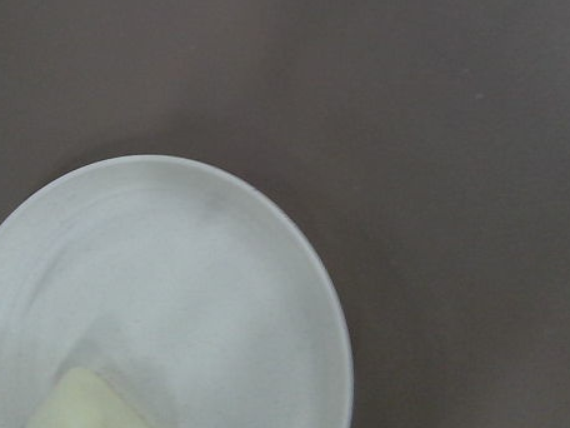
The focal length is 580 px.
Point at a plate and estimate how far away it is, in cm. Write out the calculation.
Location: (149, 270)
Edges: (147, 155), (147, 422)
Size in pixels = 422 - 155 = 267 px
Physical size ≈ 12.9 cm
Depth = focal length · physical size / size in pixels = 580 · 12.9 / 267 = 28.0 cm
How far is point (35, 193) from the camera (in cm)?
28.9
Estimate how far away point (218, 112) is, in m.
0.307
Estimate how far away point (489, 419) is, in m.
0.254
